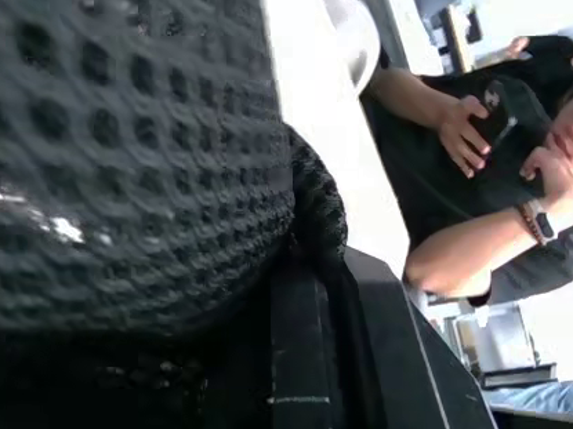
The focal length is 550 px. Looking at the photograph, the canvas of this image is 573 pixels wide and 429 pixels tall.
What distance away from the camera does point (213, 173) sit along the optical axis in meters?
0.06

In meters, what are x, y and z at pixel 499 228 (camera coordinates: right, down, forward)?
(0.327, 0.022, 0.846)

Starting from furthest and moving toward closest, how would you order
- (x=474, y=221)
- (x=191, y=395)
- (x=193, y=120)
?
1. (x=474, y=221)
2. (x=191, y=395)
3. (x=193, y=120)

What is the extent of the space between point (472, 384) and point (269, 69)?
46mm

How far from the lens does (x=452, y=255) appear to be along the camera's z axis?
859 millimetres

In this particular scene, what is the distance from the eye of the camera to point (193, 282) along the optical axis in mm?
65

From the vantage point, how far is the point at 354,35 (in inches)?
31.51

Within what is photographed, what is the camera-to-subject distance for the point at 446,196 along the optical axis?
0.91 m

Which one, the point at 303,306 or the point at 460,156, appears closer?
the point at 303,306

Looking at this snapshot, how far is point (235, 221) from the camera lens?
0.07m

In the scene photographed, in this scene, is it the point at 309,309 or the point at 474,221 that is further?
the point at 474,221

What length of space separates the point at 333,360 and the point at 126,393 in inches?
1.26

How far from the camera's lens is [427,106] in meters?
0.93

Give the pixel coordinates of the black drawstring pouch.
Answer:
[62,180]

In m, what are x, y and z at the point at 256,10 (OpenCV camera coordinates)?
(-0.004, -0.025, 0.067)

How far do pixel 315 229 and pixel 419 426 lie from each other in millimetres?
33

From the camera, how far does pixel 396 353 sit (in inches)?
2.49

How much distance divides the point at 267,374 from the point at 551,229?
34.18 inches
